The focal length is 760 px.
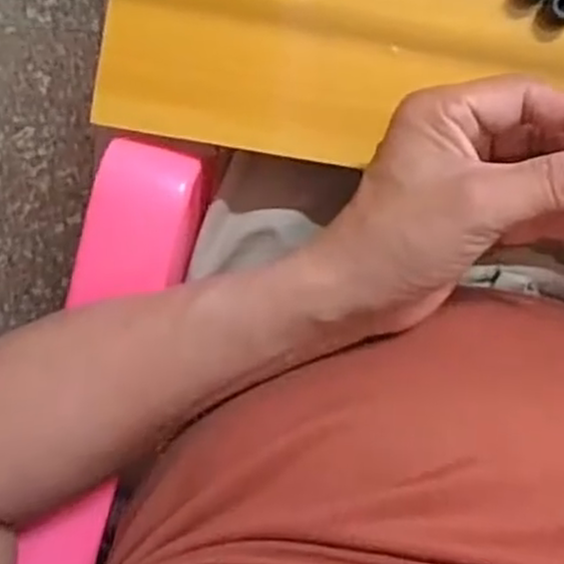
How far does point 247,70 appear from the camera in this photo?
366 millimetres

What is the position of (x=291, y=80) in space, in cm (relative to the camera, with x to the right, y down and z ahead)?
(0.4, -9.9, 36.8)

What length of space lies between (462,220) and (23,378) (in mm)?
204

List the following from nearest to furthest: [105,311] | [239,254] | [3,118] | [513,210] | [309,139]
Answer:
[513,210], [105,311], [309,139], [239,254], [3,118]

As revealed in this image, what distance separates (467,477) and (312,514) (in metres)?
0.061

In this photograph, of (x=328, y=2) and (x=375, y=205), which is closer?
(x=375, y=205)

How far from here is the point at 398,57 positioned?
36.5 cm

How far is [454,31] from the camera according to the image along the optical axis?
36.0cm

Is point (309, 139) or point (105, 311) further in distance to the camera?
point (309, 139)

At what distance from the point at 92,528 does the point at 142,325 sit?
140mm

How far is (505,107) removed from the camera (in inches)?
11.93

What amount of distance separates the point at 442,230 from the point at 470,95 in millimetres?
59

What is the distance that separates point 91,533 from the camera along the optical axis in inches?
15.96

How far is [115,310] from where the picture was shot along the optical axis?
33.6cm

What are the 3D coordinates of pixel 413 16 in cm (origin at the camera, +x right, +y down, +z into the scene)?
(6.3, -12.8, 36.0)

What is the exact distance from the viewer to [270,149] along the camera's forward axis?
370mm

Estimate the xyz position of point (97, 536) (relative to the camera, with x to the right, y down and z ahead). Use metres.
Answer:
(-0.098, 0.135, 0.407)

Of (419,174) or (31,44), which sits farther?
(31,44)

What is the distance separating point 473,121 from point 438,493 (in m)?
0.147

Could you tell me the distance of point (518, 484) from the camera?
294 millimetres

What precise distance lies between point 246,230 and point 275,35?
10.3 centimetres

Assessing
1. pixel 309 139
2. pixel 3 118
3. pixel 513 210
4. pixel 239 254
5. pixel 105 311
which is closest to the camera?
pixel 513 210

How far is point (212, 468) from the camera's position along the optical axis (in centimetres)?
33.2
